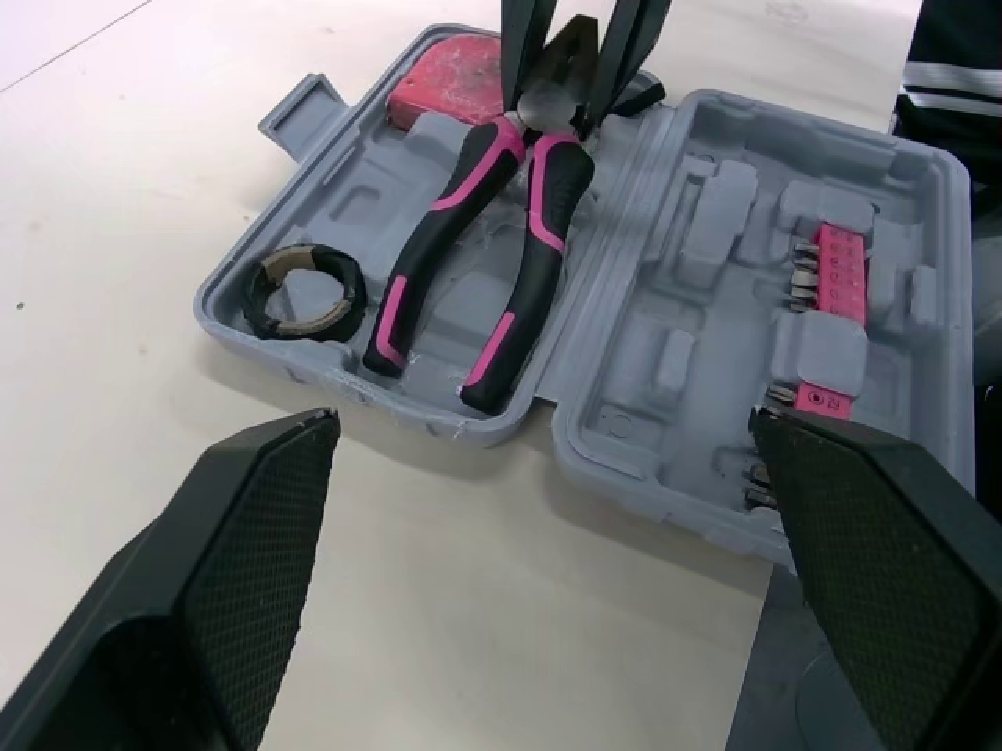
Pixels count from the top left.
narrower than 2 centimeters, the tape roll at (262, 301)? Answer yes or no. Answer: No
distance camera the tape roll at (262, 301) Answer: ~21.3 centimeters
Give me the depth of the pliers at (533, 237). Answer: ~20.7 centimeters
